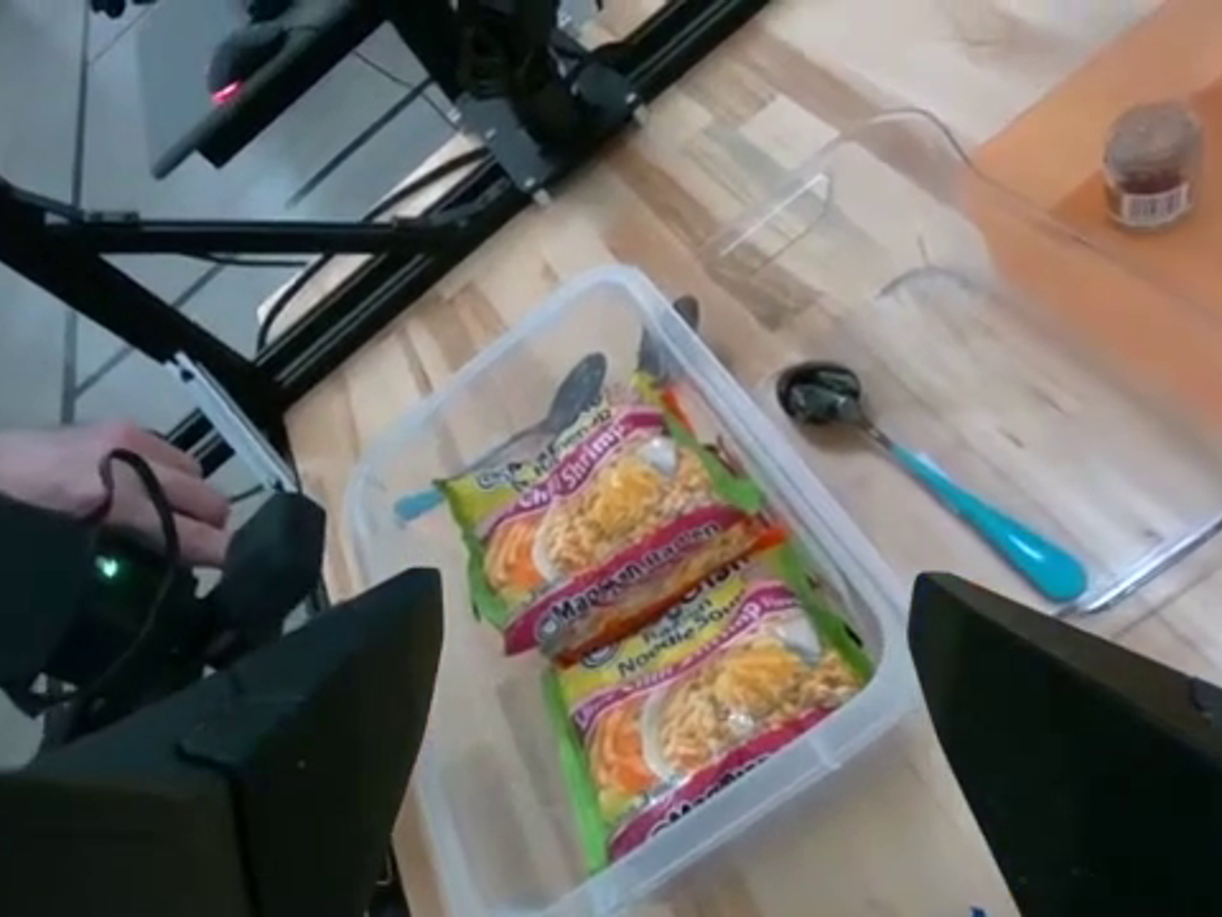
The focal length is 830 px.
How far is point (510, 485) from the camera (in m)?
0.422
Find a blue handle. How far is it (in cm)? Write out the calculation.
Location: (1034, 556)
Edge pixels: (926, 456), (1079, 594)
Apparent span = √((1079 − 926)² + (594 − 456)²) = 206 px
Physical span ≈ 10.0 cm
Distance from the camera = focal length × physical span ÷ apparent span = 830 × 10.0 ÷ 206 = 40.3 cm
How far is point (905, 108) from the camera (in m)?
0.563
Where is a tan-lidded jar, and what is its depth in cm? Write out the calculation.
Location: (1151, 149)
Edge pixels: (1151, 105), (1151, 230)
Apparent span = 230 − 105 = 125 px
Physical span ≈ 6.1 cm
Distance from the camera = focal length × physical span ÷ apparent span = 830 × 6.1 ÷ 125 = 40.5 cm
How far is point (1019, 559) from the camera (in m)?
0.383
